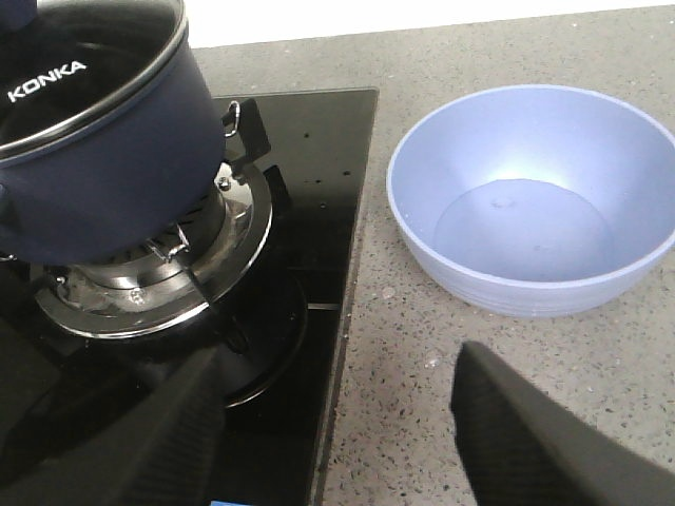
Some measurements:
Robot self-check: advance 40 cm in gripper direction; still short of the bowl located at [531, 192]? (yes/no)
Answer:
No.
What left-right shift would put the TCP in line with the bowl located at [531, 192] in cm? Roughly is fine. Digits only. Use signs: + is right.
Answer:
+13
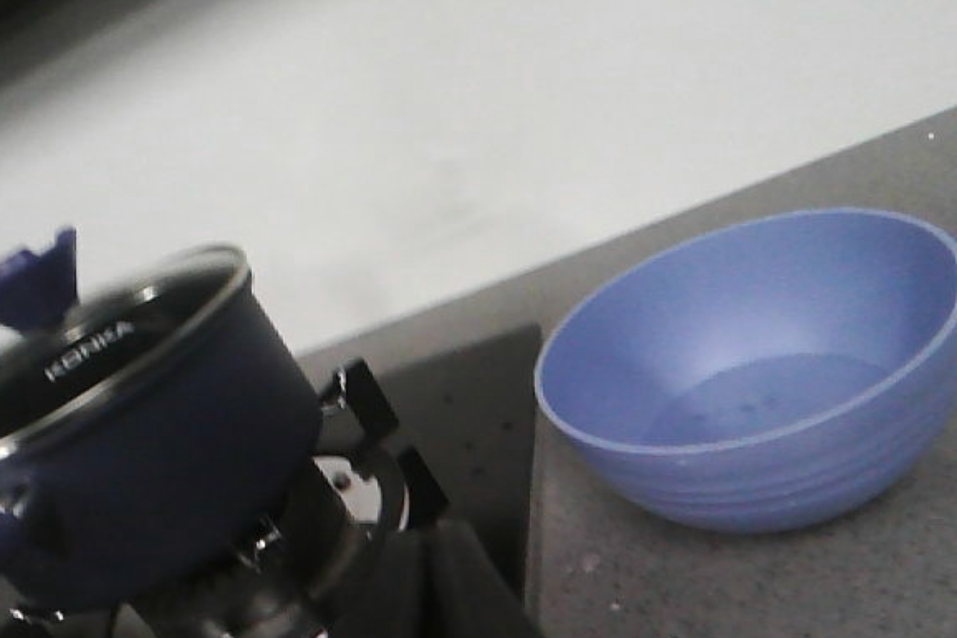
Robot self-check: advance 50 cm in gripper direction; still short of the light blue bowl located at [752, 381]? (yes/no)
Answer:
No.
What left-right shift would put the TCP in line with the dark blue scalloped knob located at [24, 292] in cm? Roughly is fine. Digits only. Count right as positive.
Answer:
-16
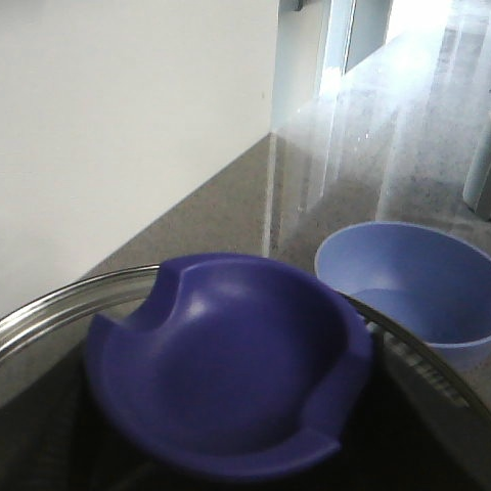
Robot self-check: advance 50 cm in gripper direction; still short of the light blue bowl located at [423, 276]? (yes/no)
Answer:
No.
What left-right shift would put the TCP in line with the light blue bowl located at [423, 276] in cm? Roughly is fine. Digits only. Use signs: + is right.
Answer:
+17
